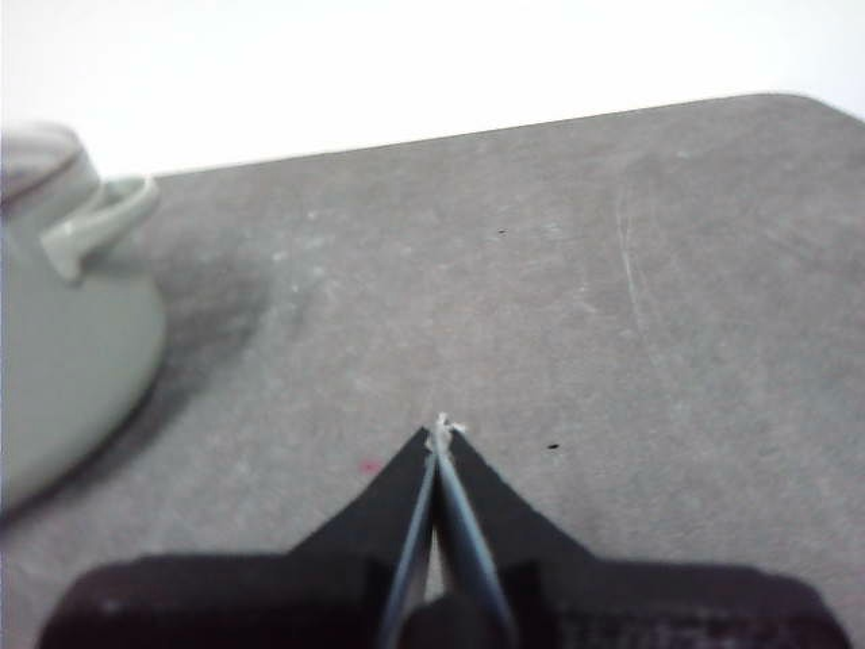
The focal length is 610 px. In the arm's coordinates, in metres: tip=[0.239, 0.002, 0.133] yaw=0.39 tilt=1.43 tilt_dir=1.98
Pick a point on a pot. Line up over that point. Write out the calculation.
Pot: pixel (66, 326)
Spot straight below the gripper: below the picture
Gap right in the picture ≈ -0.183 m
Gap up in the picture ≈ 0.155 m
Picture right, in the arm's axes = (cos(yaw), sin(yaw)) = (cos(0.39), sin(0.39)) = (0.925, 0.380)
Picture up, in the arm's axes = (-sin(yaw), cos(yaw)) = (-0.380, 0.925)
Move = gap right × picture right + gap up × picture up = -0.183 × (0.925, 0.380) + 0.155 × (-0.380, 0.925) = (-0.228, 0.074) m
Goal = tip + move = (0.239, 0.002) + (-0.228, 0.074) = (0.011, 0.076) m
Length of the move = √((-0.228)² + 0.074²) = 0.240 m
Lined up before moving (within 0.02 m)? 0.240 ≥ 0.02, so no
